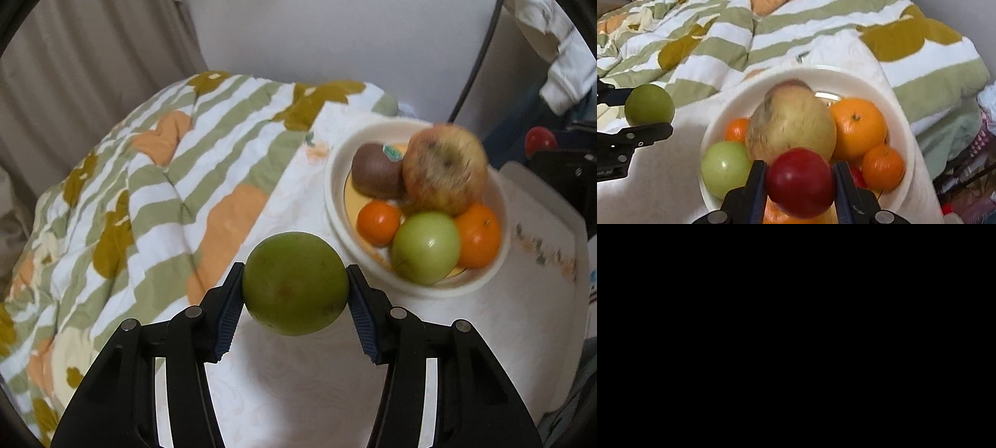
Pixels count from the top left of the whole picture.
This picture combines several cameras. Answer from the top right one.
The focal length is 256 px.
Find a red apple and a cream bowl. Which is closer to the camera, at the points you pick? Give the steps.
Red apple: pixel (800, 182), depth ≈ 10.2 cm
Cream bowl: pixel (906, 141), depth ≈ 21.0 cm
Compare the depths: 10.2 < 21.0
Answer: red apple
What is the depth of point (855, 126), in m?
0.208
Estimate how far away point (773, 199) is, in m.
0.107
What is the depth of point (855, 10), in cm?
67.3
